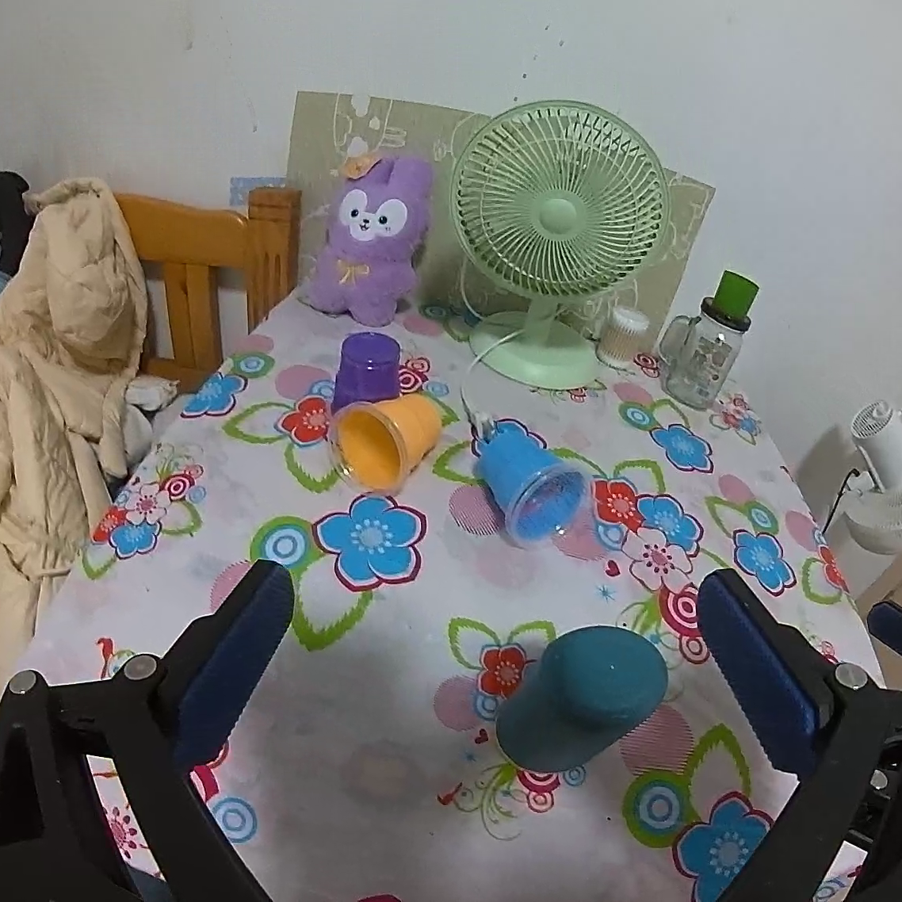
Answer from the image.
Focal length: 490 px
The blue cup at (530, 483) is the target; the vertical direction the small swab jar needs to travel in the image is down.
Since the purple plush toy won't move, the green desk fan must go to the left in the image to meet it.
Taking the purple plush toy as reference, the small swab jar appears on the right side in the photo.
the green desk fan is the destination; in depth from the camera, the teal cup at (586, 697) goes farther
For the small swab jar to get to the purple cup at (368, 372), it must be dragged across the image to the left.
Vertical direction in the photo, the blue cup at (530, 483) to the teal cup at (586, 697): down.
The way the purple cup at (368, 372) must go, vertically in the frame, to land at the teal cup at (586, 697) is down.
